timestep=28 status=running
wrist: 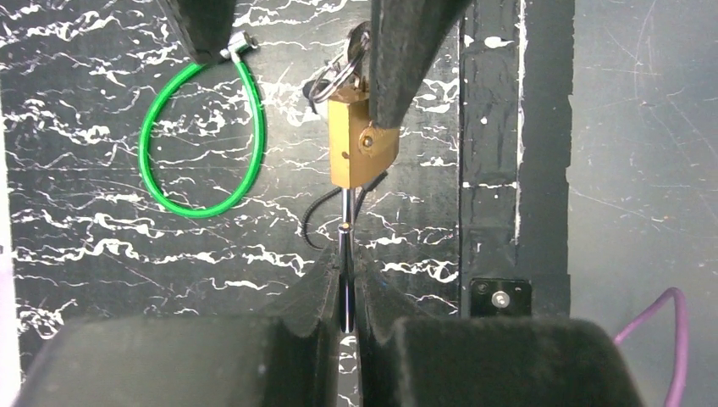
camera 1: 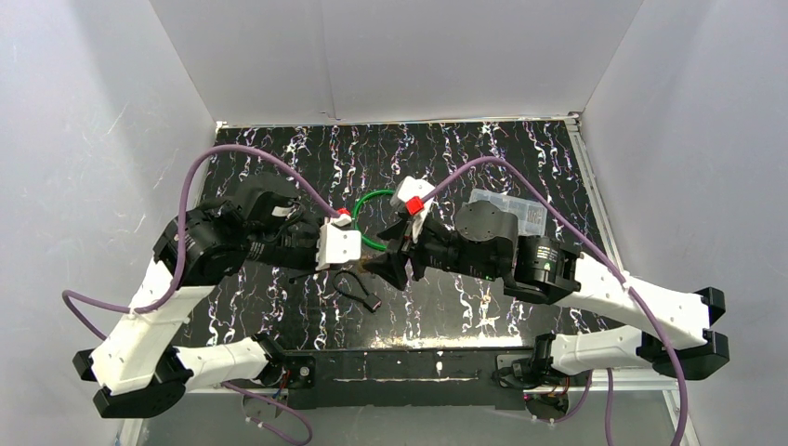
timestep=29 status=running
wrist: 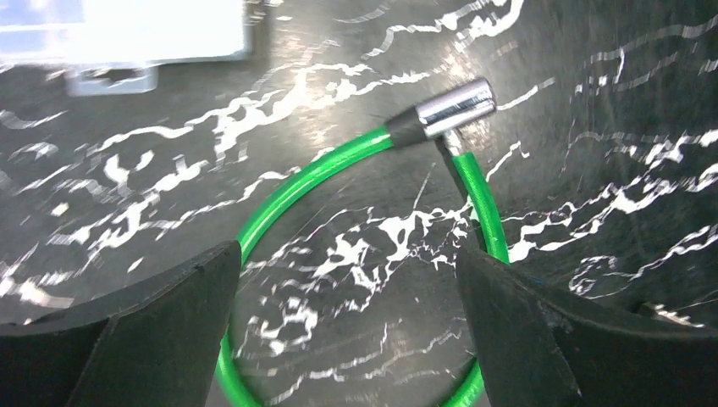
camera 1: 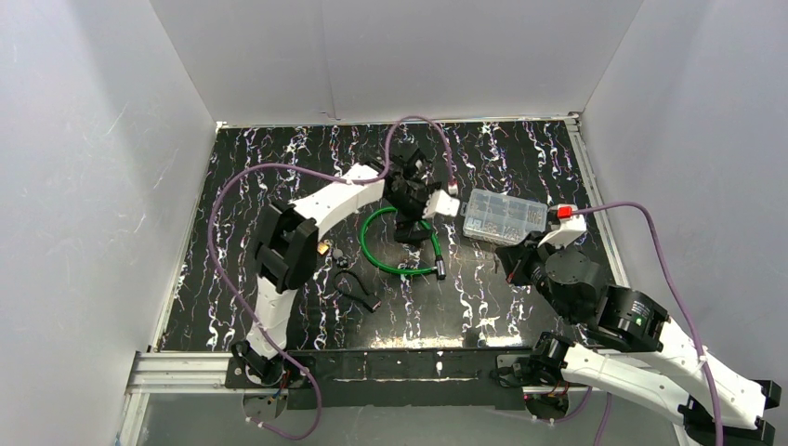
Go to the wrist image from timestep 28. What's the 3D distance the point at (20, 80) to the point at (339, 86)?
roughly 709 mm

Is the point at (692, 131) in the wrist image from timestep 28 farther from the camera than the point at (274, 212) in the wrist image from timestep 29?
yep

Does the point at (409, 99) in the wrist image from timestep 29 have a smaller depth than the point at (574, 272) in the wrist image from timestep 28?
yep

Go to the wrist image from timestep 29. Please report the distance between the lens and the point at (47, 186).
roughly 234 mm

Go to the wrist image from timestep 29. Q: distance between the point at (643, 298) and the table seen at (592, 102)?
roughly 127 mm

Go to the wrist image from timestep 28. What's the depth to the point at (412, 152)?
roughly 449 mm

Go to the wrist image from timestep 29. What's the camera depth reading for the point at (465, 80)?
roughly 209 mm

